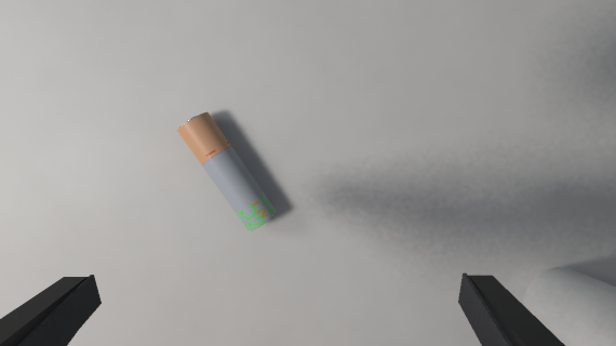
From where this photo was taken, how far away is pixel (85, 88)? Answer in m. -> About 0.179 m
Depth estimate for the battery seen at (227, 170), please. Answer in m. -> About 0.173 m
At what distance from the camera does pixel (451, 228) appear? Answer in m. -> About 0.207 m
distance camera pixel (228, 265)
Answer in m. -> About 0.199 m
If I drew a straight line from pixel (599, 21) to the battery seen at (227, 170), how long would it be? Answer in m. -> About 0.237 m
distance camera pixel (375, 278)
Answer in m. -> About 0.208 m
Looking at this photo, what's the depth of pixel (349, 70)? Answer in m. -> About 0.188 m
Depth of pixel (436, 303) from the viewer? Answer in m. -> About 0.214 m
